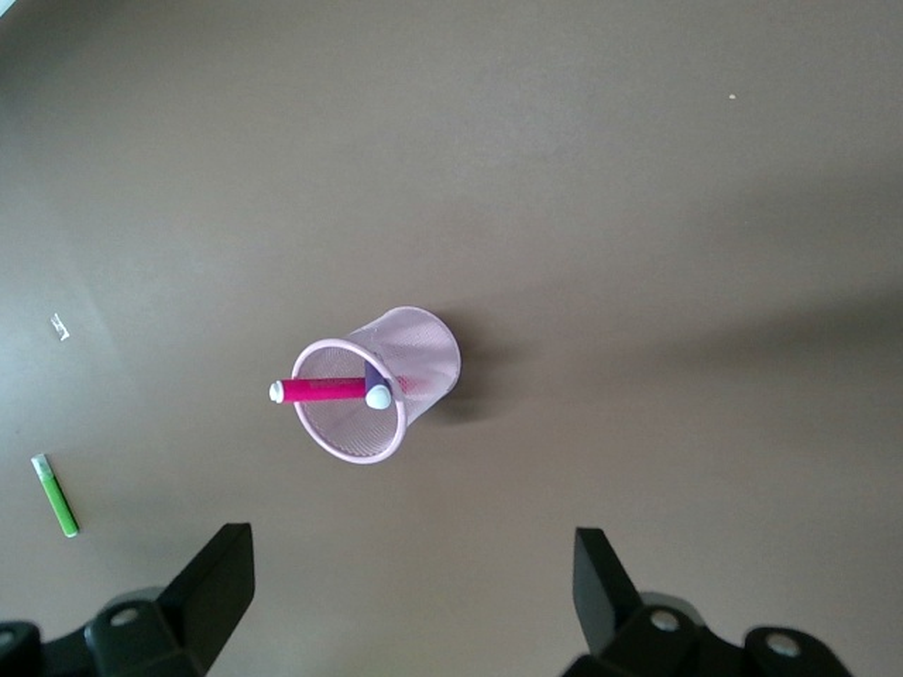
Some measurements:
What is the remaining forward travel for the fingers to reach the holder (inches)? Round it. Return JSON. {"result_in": 9}
